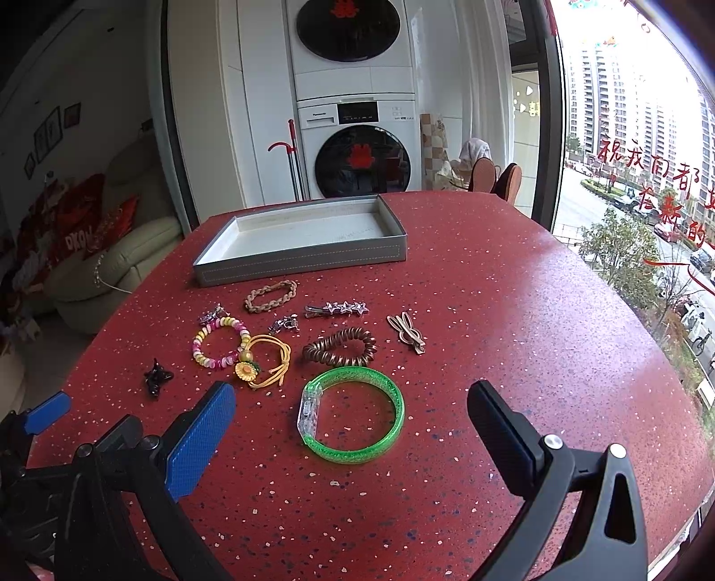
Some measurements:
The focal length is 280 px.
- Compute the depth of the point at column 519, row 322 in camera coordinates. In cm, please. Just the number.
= 24.2
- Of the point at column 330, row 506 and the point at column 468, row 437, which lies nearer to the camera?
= point at column 330, row 506
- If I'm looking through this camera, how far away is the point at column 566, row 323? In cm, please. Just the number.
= 22.9
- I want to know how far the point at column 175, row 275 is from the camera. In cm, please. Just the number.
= 40.5
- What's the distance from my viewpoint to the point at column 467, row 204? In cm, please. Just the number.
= 54.1
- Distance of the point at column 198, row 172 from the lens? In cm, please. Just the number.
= 100.5
